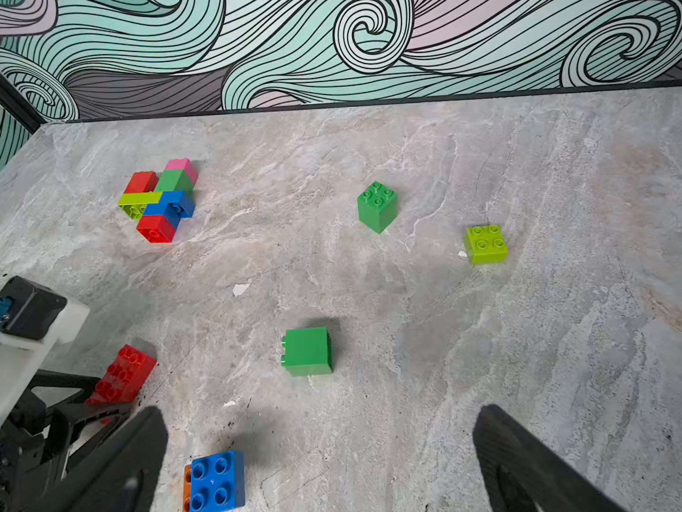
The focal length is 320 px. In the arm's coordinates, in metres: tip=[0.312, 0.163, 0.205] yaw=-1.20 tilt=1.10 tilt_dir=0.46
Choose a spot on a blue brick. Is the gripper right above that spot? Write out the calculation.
Blue brick: pixel (218, 483)
Spot straight below the gripper: (355, 465)
Offset right in the image ≈ -0.094 m
Offset up in the image ≈ -0.013 m
Image right, in the arm's axes = (cos(yaw), sin(yaw)) = (cos(-1.20), sin(-1.20)) = (0.362, -0.932)
Image up, in the arm's axes = (-sin(yaw), cos(yaw)) = (0.932, 0.362)
Move = offset right × image right + offset up × image up = -0.094 × (0.362, -0.932) + (-0.013) × (0.932, 0.362) = (-0.046, 0.083) m
Goal = tip + move = (0.312, 0.163) + (-0.046, 0.083) = (0.266, 0.246) m
Distance to move = √((-0.046)² + 0.083²) = 0.095 m
Lined up (within 0.02 m)? 0.095 ≥ 0.02, so no
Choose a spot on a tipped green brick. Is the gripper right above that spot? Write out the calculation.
Tipped green brick: pixel (307, 352)
Spot straight below the gripper: (355, 465)
Offset right in the image ≈ -0.035 m
Offset up in the image ≈ 0.078 m
Image right, in the arm's axes = (cos(yaw), sin(yaw)) = (cos(-1.20), sin(-1.20)) = (0.362, -0.932)
Image up, in the arm's axes = (-sin(yaw), cos(yaw)) = (0.932, 0.362)
Move = offset right × image right + offset up × image up = -0.035 × (0.362, -0.932) + 0.078 × (0.932, 0.362) = (0.060, 0.061) m
Goal = tip + move = (0.312, 0.163) + (0.060, 0.061) = (0.372, 0.224) m
Distance to move = √(0.060² + 0.061²) = 0.086 m
Lined up (within 0.02 m)? 0.086 ≥ 0.02, so no
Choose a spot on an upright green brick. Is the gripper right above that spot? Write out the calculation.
Upright green brick: pixel (377, 206)
Spot straight below the gripper: (355, 465)
Offset right in the image ≈ 0.042 m
Offset up in the image ≈ 0.221 m
Image right, in the arm's axes = (cos(yaw), sin(yaw)) = (cos(-1.20), sin(-1.20)) = (0.362, -0.932)
Image up, in the arm's axes = (-sin(yaw), cos(yaw)) = (0.932, 0.362)
Move = offset right × image right + offset up × image up = 0.042 × (0.362, -0.932) + 0.221 × (0.932, 0.362) = (0.221, 0.041) m
Goal = tip + move = (0.312, 0.163) + (0.221, 0.041) = (0.533, 0.204) m
Distance to move = √(0.221² + 0.041²) = 0.225 m
Lined up (within 0.02 m)? 0.225 ≥ 0.02, so no
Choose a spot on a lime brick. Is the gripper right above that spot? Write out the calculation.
Lime brick: pixel (485, 243)
Spot straight below the gripper: (355, 465)
Offset right in the image ≈ 0.145 m
Offset up in the image ≈ 0.177 m
Image right, in the arm's axes = (cos(yaw), sin(yaw)) = (cos(-1.20), sin(-1.20)) = (0.362, -0.932)
Image up, in the arm's axes = (-sin(yaw), cos(yaw)) = (0.932, 0.362)
Move = offset right × image right + offset up × image up = 0.145 × (0.362, -0.932) + 0.177 × (0.932, 0.362) = (0.217, -0.071) m
Goal = tip + move = (0.312, 0.163) + (0.217, -0.071) = (0.529, 0.092) m
Distance to move = √(0.217² + (-0.071)²) = 0.228 m
Lined up (within 0.02 m)? 0.228 ≥ 0.02, so no
